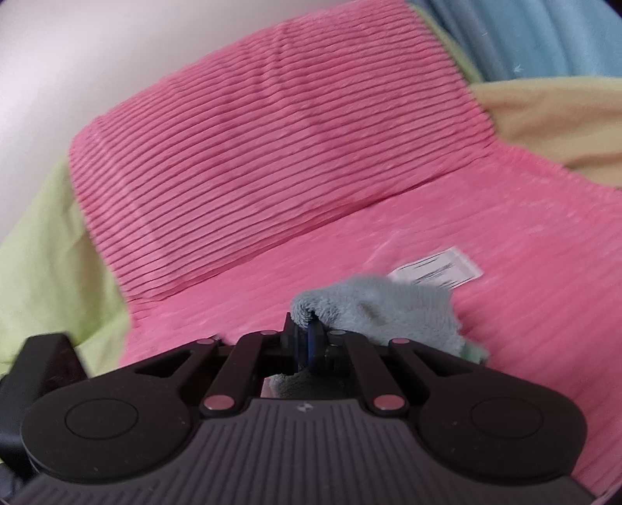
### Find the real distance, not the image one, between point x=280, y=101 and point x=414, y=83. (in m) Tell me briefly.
The estimated distance from point x=414, y=83 to point x=280, y=101 is 0.286 m.

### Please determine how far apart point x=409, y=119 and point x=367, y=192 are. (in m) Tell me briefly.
The 3D distance between point x=409, y=119 and point x=367, y=192 comes to 0.184 m.

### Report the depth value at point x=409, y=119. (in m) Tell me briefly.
Looking through the camera, point x=409, y=119 is about 0.525 m away.

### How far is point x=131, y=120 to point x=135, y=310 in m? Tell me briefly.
Straight-line distance, point x=131, y=120 to point x=135, y=310: 0.429 m.

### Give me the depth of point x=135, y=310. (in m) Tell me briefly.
Point x=135, y=310 lies at roughly 0.597 m from the camera.

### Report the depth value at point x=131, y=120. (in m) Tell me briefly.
Point x=131, y=120 has a depth from the camera of 0.497 m.

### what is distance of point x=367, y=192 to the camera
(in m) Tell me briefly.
The distance from the camera to point x=367, y=192 is 0.540 m.

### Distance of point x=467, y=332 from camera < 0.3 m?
yep

